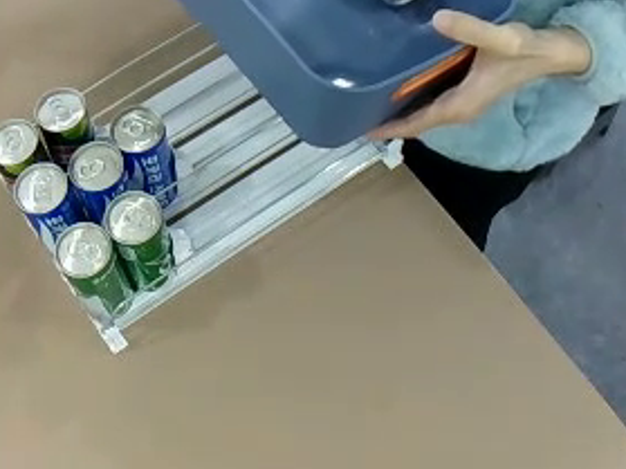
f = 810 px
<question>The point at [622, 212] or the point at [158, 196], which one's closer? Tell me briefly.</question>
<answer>The point at [158, 196], by the look of it.</answer>
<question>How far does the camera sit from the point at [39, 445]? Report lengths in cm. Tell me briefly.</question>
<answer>Approximately 76 cm.</answer>
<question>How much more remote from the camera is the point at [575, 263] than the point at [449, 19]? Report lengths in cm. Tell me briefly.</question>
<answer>Depth difference is 129 cm.</answer>
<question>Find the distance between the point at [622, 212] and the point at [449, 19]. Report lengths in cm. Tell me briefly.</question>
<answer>151 cm or so.</answer>
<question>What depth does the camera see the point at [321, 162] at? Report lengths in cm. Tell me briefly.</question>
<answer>89 cm.</answer>
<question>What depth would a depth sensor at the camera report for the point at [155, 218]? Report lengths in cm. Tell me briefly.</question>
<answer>71 cm, roughly.</answer>
